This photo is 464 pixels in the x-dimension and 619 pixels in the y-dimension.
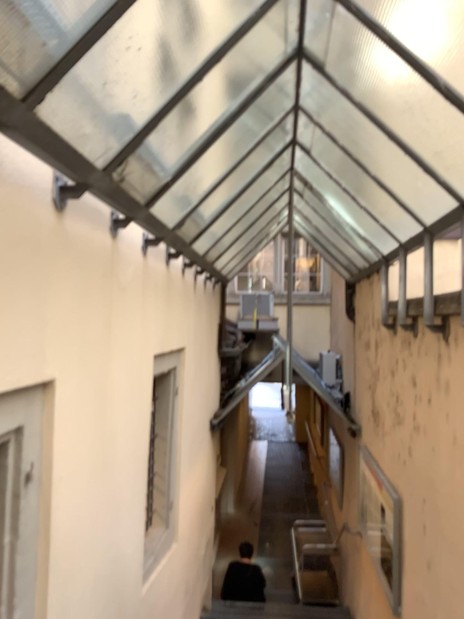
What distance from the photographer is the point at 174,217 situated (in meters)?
3.06

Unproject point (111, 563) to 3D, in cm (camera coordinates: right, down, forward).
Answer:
(-64, 134, 267)

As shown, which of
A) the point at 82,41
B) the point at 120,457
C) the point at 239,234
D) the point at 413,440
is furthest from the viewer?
the point at 239,234

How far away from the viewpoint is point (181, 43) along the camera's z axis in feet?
5.60

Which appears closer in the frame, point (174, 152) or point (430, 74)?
point (430, 74)

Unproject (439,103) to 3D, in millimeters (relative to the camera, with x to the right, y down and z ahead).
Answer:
(783, -771, 1923)

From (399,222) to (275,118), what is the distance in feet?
3.18

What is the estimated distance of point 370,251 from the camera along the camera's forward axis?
4.17 m

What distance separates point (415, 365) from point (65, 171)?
2596 millimetres

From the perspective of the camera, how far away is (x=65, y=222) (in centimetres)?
199

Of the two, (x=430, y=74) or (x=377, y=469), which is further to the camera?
(x=377, y=469)

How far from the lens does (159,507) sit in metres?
4.22

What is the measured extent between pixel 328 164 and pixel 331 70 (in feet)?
2.85

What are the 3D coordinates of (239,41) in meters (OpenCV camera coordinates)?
(0.02, -1.01, 1.92)

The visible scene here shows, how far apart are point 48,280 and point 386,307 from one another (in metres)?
2.99

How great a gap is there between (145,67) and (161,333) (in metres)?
2.36

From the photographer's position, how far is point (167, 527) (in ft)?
14.2

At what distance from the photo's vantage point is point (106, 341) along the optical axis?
2555 mm

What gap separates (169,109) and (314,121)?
1325 mm

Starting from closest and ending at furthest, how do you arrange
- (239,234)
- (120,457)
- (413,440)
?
(120,457)
(413,440)
(239,234)

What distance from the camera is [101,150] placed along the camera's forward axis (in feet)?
5.87

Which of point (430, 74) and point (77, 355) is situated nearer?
point (430, 74)

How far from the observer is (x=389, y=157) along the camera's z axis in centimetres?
243
